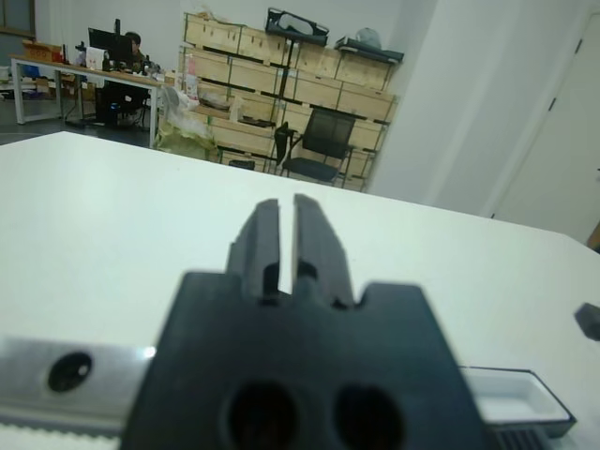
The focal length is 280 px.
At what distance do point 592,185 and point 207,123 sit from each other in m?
3.019

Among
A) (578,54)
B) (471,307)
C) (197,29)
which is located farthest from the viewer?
(197,29)

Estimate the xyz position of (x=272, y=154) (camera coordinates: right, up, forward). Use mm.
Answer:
(-139, 731, 2779)

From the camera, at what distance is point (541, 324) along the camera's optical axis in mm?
348

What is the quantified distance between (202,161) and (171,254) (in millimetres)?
389

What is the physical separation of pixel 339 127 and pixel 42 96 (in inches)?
151.61

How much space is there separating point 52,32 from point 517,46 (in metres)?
5.188

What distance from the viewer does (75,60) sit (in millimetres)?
2992

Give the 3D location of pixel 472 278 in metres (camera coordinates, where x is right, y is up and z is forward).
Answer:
(0.285, -0.079, 0.420)

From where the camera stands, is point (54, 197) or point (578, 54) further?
point (578, 54)

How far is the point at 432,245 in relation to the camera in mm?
501

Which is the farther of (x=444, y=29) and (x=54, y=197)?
(x=444, y=29)

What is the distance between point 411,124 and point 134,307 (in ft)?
8.755

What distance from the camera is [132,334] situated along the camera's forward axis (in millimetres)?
223

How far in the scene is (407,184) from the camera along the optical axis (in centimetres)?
259.0

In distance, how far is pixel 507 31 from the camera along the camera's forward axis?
2011 mm

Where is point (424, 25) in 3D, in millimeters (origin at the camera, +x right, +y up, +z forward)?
(1105, 1611, 2186)

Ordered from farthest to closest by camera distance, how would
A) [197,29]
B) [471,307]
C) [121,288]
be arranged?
[197,29] > [471,307] > [121,288]

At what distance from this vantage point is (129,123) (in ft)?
11.845

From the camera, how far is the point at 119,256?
0.998 ft

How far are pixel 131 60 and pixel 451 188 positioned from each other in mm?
3773

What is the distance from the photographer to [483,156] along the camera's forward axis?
2.352 meters

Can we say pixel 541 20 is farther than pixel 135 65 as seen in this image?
No
